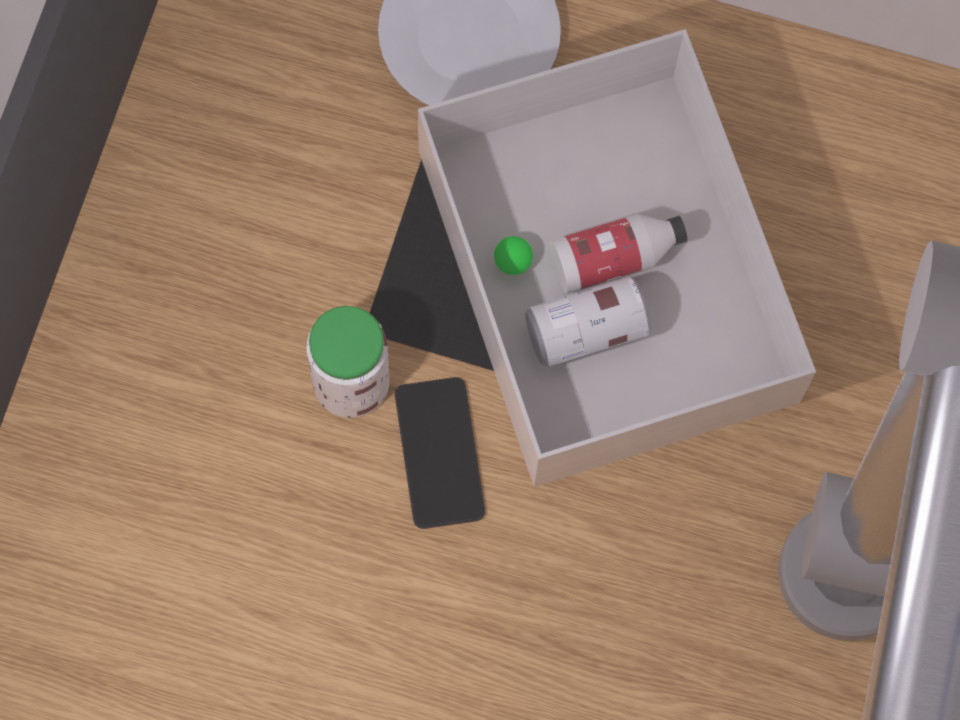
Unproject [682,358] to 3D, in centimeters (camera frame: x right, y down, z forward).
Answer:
(21.7, -0.2, 268.6)

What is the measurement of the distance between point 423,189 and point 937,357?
879 millimetres

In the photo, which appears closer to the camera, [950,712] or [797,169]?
[950,712]

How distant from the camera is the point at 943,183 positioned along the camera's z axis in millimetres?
2751

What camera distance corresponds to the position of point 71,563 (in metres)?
2.615

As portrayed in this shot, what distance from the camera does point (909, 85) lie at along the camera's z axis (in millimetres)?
2784

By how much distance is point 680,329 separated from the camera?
2695 millimetres

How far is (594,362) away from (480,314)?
5.41 inches

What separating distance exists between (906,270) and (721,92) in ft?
0.936

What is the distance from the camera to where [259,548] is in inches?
103.25

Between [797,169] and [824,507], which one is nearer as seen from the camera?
[824,507]

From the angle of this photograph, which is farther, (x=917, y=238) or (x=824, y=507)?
(x=917, y=238)

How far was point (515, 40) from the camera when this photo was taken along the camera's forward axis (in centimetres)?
278.6

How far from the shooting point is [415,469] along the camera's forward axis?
264.1cm

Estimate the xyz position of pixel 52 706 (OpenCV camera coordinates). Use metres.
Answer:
(-0.440, 0.356, 2.572)

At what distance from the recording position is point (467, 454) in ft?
8.683

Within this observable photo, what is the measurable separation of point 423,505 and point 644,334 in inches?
11.66
